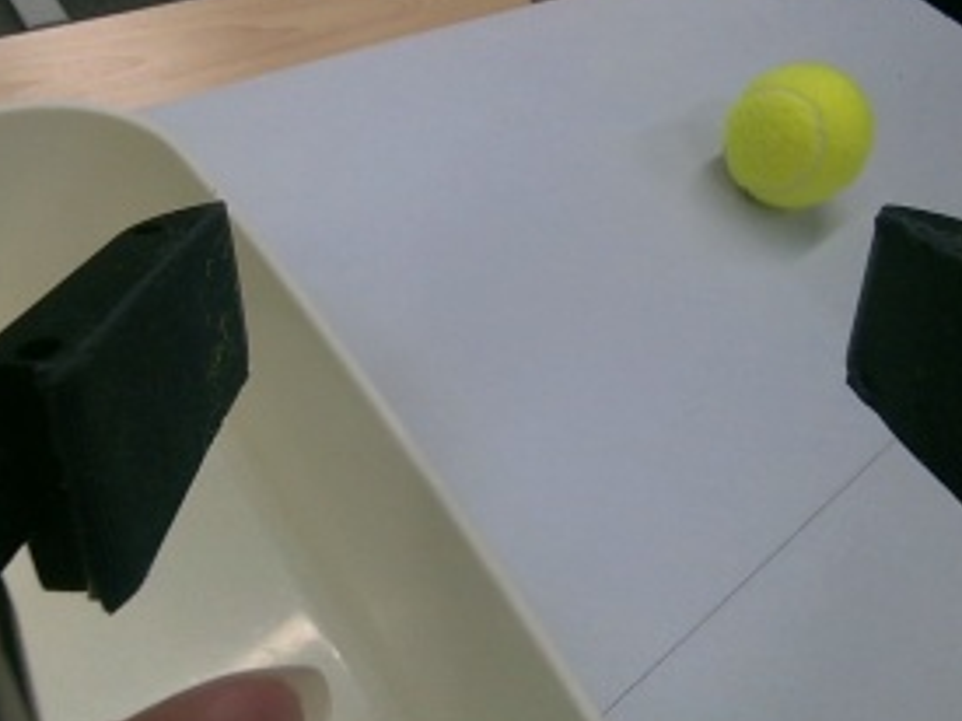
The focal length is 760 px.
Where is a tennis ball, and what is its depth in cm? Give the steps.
Location: (802, 124)
Opposite edges: (725, 136), (872, 136)
Size in the image = 872 − 725 = 147 px
Physical size ≈ 6.3 cm
Distance = focal length × physical size ÷ size in the image = 760 × 6.3 ÷ 147 = 32.6 cm
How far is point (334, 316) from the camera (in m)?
0.282
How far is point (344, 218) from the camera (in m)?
0.313
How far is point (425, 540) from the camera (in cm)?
16.0
